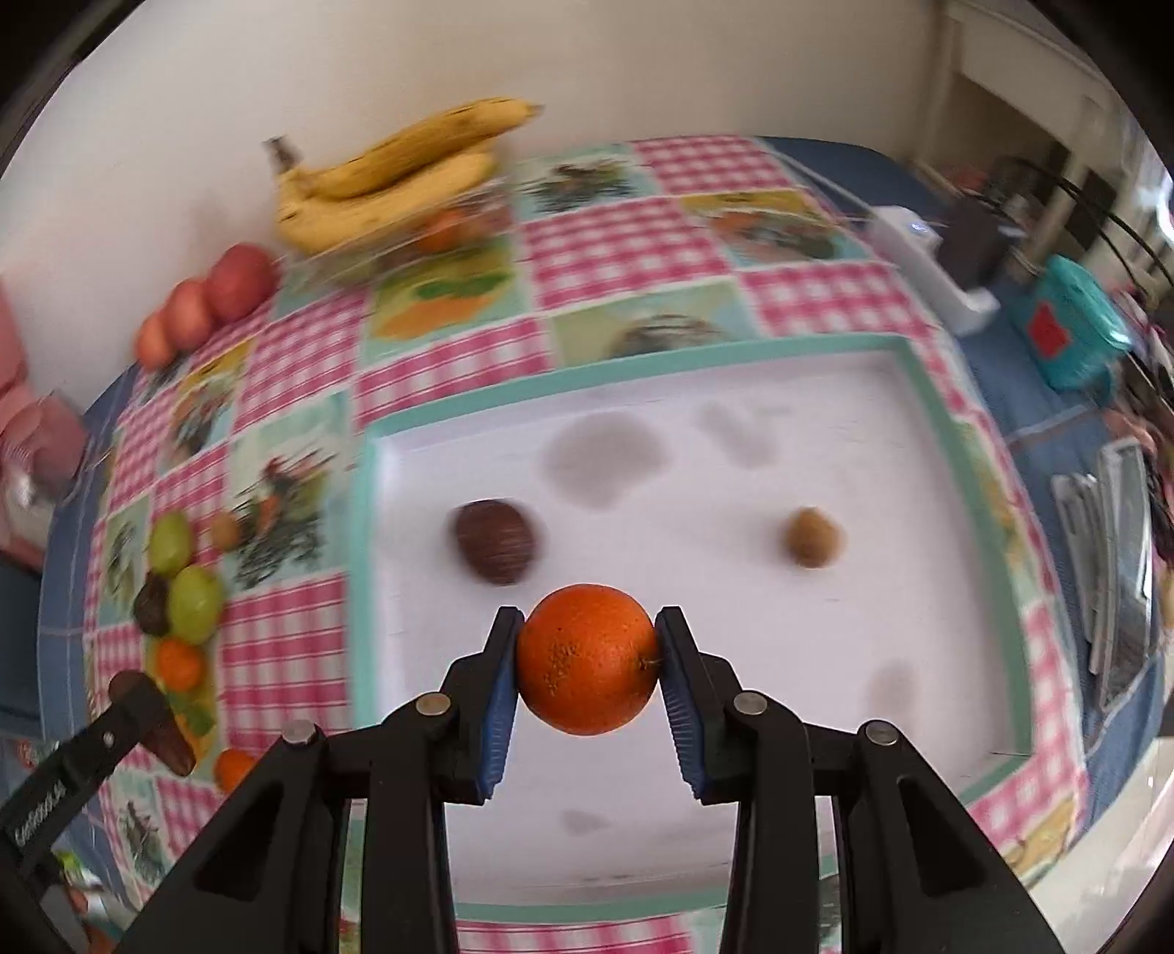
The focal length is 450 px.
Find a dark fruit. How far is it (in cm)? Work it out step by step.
Location: (495, 538)
Endpoints: (482, 500), (510, 584)
Apparent size = sqrt((510 - 482)^2 + (584 - 500)^2) = 89 px
Physical size: about 3.6 cm
Distance from the camera = focal length * physical size / apparent size = 450 * 3.6 / 89 = 18.2 cm
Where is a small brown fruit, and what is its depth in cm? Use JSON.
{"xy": [813, 541], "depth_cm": 16.5}
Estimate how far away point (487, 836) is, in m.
0.154
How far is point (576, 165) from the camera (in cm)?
32.9
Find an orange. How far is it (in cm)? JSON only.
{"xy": [588, 654], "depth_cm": 9.8}
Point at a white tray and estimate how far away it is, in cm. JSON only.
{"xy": [723, 439], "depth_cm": 20.8}
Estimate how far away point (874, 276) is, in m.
0.231
